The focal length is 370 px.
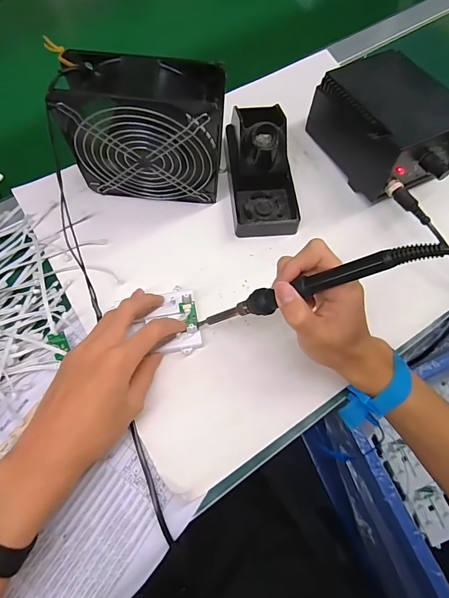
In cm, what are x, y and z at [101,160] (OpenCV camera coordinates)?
(-12.6, -14.2, 35.6)

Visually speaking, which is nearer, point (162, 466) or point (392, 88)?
point (162, 466)

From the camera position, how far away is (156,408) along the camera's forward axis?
346 mm

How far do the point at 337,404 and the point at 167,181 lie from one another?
28.0 cm

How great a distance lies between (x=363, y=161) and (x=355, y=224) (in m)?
0.07

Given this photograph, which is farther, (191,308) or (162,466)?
(191,308)

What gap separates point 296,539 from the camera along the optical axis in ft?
1.76

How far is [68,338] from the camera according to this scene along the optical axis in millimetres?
356

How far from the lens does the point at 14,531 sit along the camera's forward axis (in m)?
0.24

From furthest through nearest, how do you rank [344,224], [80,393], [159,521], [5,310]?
[344,224]
[5,310]
[159,521]
[80,393]

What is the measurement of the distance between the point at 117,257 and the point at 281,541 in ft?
1.43

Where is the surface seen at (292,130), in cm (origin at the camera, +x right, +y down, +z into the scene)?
(8.9, -22.4, 47.1)

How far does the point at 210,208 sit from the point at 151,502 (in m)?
0.30

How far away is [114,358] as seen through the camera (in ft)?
0.94

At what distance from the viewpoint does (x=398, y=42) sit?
56.4cm

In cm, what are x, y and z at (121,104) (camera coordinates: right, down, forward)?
(-8.8, -16.7, 29.6)

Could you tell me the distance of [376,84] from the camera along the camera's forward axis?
0.39m

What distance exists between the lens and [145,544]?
308 millimetres

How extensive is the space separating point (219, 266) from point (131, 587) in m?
0.29

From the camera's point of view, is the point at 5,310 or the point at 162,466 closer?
the point at 162,466

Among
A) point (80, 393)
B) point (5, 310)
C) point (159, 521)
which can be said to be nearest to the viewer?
point (80, 393)

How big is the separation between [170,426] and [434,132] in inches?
15.02

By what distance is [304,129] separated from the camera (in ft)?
1.53
